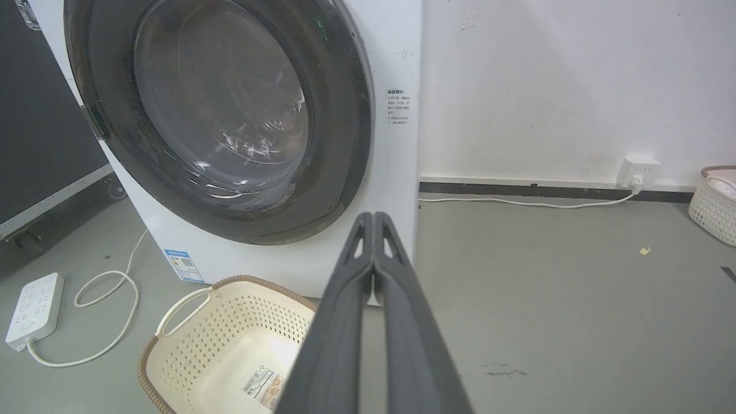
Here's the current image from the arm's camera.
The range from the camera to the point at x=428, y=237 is 34.1 in.
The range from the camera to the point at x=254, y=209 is 19.1 in.
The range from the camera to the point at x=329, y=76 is 13.1 in.
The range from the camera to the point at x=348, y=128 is 14.1 in.
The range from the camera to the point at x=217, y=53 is 16.6 in.
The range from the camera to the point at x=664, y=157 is 32.9 in.
